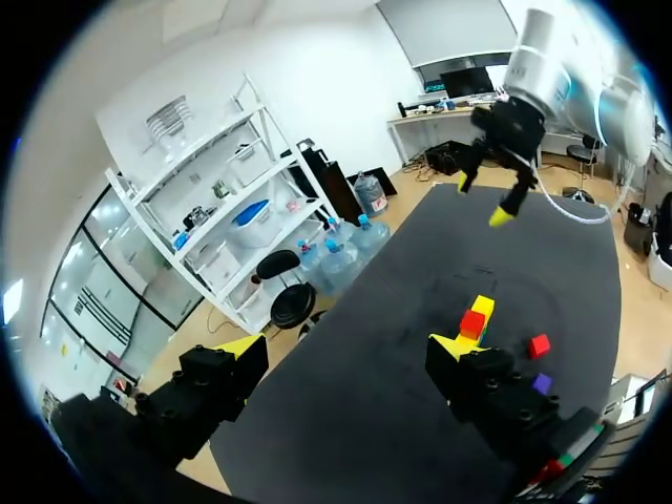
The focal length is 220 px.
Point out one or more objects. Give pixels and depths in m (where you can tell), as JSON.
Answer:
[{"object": "pyramid", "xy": [479, 315], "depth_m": 0.258}, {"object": "loose red cube", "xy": [538, 344]}, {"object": "purple cube", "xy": [542, 384]}]

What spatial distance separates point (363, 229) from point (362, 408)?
1.188 meters

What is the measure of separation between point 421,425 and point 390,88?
124.39 inches

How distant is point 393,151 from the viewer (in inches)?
102.07

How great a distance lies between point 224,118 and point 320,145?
100.9 cm

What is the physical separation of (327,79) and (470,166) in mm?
2287

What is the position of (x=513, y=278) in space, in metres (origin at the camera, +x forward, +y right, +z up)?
(0.372, 0.360, -0.048)

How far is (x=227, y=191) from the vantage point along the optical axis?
1.300 metres

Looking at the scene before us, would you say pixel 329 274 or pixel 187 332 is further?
pixel 187 332

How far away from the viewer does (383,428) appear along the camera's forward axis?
0.291 metres

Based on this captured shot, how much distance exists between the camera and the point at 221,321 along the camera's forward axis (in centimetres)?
209.9

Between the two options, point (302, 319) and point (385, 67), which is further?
point (385, 67)

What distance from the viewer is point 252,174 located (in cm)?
131.3

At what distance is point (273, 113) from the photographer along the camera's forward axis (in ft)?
3.944

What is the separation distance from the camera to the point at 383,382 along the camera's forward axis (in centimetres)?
36.1

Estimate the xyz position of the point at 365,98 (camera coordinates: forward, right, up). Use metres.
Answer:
(2.099, 0.233, 1.850)

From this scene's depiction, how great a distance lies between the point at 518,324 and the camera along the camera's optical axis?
0.305 metres

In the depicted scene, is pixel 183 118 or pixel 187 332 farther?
pixel 187 332
